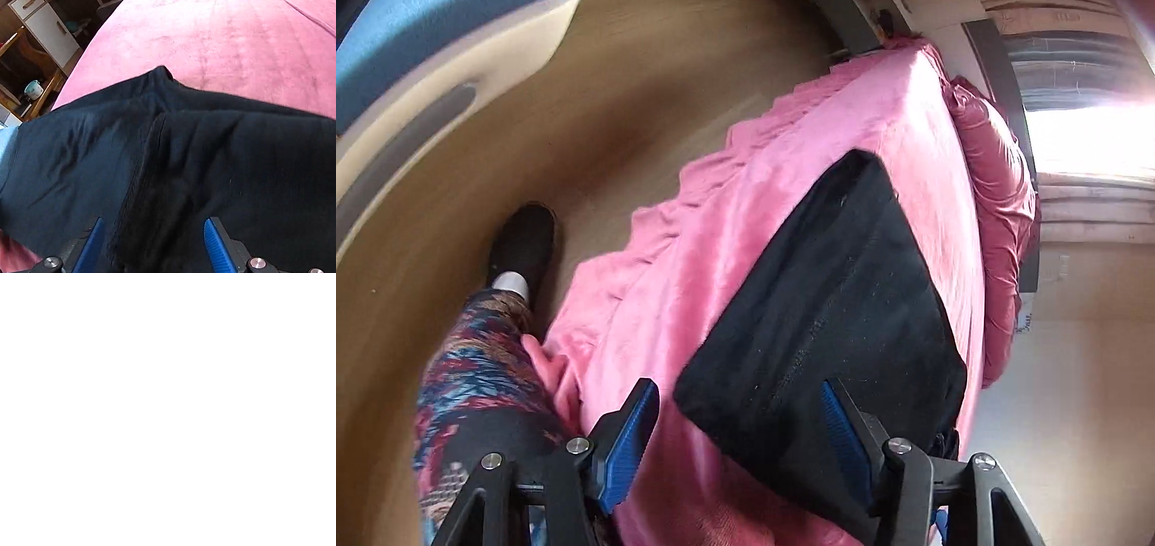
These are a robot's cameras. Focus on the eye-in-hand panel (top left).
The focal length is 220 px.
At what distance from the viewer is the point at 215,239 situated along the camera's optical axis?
0.307 ft

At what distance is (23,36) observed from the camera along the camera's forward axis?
3.280 ft

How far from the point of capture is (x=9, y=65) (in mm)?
1228

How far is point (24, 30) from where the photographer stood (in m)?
1.008

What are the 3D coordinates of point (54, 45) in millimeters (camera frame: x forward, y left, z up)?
(1268, 776, 669)

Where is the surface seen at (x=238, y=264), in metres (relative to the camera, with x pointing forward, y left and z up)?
(0.071, -0.029, -0.050)

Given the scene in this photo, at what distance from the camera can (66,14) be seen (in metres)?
1.774

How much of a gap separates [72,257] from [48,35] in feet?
5.144

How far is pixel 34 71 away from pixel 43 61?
8.8cm

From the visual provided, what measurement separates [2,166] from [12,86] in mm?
1009

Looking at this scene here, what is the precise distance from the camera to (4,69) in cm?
122.6

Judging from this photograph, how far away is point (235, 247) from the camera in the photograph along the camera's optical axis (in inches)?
3.28

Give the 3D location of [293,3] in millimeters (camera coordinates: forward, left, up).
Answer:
(286, -228, 248)

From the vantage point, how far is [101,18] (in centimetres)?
146.2

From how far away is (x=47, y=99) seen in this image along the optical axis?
1.266 meters

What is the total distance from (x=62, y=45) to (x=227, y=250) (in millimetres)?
1649
